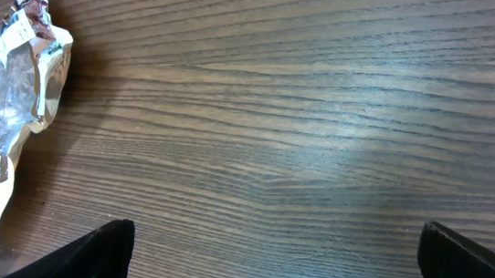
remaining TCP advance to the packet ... 140 mm
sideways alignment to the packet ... 177 mm left
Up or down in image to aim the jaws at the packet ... up
